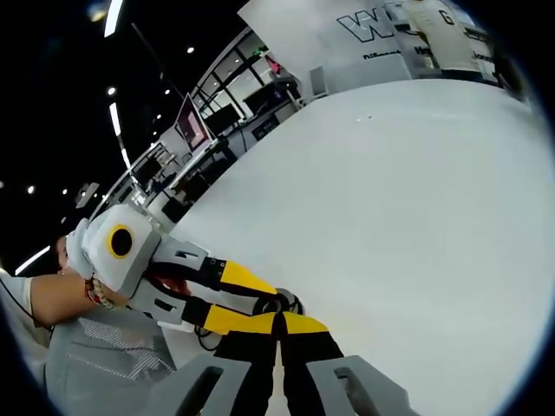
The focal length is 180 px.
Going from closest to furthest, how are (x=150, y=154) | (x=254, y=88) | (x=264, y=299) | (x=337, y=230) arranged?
1. (x=264, y=299)
2. (x=337, y=230)
3. (x=254, y=88)
4. (x=150, y=154)

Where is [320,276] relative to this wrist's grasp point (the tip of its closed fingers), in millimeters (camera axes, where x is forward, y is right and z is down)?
(32, 33, -13)

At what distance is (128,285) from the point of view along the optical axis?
0.343 feet

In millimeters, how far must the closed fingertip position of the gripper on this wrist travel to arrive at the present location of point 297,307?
14

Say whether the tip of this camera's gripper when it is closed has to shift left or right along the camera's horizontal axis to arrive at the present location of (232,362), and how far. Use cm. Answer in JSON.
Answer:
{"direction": "left", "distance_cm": 2.1}

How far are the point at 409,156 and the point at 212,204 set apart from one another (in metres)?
0.444

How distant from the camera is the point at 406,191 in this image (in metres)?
0.164

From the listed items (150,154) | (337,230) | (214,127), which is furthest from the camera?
(150,154)

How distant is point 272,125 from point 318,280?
225.4 cm

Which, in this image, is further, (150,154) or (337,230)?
(150,154)

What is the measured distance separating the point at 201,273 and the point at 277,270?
0.080 meters

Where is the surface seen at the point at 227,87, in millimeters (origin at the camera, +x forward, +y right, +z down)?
(3106, -1135, -2949)

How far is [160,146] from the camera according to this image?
4.218 meters

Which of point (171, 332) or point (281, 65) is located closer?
point (171, 332)

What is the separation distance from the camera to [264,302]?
0.145 metres

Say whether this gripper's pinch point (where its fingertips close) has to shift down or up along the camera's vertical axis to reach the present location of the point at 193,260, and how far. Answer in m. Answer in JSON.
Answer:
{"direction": "up", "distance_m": 0.028}

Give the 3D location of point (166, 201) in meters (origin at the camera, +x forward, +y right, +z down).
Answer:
(3.147, -2.238, -0.420)

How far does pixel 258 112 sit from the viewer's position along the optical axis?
205.5 cm

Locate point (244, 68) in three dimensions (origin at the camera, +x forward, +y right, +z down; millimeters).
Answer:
(2594, -675, -3026)

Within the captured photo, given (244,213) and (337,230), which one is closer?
(337,230)

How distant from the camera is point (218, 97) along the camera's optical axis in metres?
3.384

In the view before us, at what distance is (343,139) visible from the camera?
0.332 m

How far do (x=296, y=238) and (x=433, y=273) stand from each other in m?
0.148

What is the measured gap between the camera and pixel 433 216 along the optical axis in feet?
0.417

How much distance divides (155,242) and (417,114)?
0.490 metres

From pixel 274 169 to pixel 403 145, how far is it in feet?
0.888

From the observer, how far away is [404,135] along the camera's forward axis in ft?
0.763
